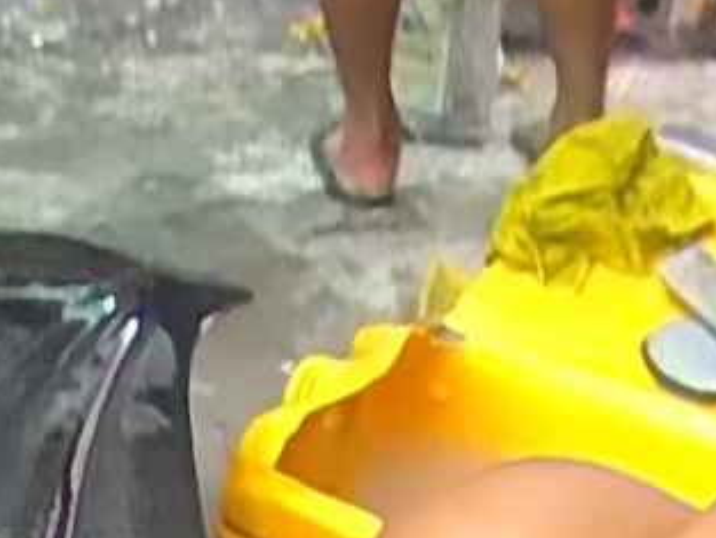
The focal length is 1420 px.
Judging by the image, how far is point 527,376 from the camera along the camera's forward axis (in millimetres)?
954

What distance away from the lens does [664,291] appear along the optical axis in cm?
103.7

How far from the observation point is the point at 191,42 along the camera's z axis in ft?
9.119

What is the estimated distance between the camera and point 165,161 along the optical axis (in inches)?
77.78

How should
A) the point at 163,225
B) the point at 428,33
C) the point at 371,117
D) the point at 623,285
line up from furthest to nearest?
the point at 428,33, the point at 371,117, the point at 163,225, the point at 623,285

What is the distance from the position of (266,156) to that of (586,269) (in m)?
1.062

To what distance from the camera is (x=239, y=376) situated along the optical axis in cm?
129.6

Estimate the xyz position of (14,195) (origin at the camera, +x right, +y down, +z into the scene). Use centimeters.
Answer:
(-44.8, -9.6, 184.1)

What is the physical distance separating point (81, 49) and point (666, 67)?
1.105 m

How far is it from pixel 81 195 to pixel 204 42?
3.025ft

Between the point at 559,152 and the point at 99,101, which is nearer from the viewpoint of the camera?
the point at 559,152

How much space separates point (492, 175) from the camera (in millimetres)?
2131

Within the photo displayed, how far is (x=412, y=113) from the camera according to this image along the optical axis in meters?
2.118

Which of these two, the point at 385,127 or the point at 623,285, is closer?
the point at 623,285

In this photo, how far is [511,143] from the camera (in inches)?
86.92

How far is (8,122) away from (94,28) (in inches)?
29.94

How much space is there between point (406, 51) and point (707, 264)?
1.161 metres

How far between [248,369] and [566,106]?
731 mm

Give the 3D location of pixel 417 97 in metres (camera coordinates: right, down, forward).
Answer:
(0.088, -0.256, 2.139)

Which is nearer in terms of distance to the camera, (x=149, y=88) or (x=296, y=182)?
(x=296, y=182)

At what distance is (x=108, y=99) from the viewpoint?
7.610 feet

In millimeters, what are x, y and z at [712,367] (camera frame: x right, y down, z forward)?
(231, 64, 937)

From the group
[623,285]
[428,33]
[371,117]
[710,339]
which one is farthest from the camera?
[428,33]
